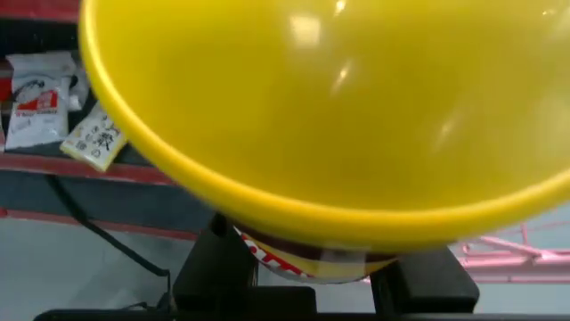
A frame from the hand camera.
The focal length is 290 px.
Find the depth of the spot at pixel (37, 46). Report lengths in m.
0.743 m
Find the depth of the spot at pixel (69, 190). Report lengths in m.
1.013 m
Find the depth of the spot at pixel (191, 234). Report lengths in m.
0.944 m
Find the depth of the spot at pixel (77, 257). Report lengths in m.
1.009 m
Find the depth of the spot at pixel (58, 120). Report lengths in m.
0.634 m
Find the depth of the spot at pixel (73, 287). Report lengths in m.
0.975 m
